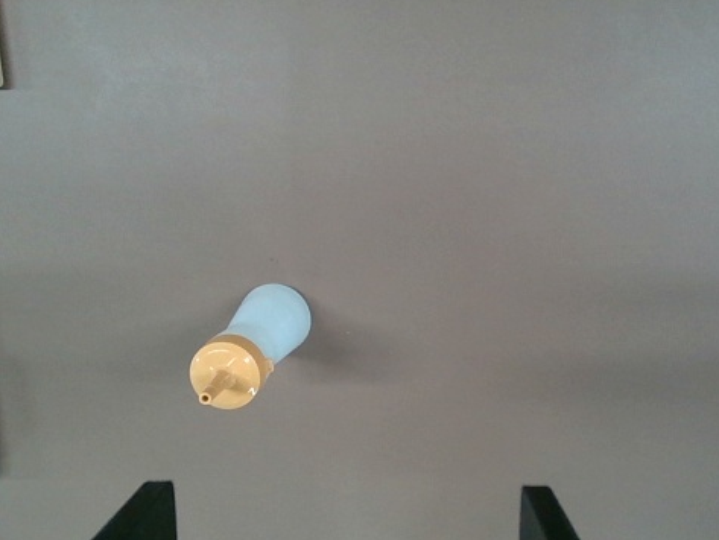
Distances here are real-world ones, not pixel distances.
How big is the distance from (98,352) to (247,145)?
265 mm

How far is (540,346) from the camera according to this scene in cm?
56.4

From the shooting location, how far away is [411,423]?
1.950 feet

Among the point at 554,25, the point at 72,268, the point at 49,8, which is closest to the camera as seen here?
the point at 554,25

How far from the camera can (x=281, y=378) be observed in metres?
0.598

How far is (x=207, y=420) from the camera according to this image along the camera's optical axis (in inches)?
24.30

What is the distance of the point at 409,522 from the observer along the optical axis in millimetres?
618

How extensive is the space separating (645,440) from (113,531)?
0.574m

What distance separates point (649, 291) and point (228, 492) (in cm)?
47.8

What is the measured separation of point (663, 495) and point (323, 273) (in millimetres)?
418

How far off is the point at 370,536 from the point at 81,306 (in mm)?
385

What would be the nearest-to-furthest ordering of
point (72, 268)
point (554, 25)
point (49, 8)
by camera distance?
point (554, 25)
point (49, 8)
point (72, 268)

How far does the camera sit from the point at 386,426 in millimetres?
597

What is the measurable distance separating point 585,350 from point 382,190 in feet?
0.822

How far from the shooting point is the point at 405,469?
60.6 cm

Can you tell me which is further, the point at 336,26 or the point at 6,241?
the point at 6,241

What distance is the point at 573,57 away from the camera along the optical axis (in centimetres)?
50.9

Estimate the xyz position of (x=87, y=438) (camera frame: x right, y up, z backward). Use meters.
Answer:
(-0.290, -0.180, -0.636)

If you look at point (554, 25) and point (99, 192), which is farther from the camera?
point (99, 192)

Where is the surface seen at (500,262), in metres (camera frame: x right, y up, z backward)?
(0.134, 0.007, -0.551)

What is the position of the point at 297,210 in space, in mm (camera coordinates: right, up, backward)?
(-58, 56, -562)

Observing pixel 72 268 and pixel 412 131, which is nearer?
pixel 412 131

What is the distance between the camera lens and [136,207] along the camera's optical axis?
0.578 m
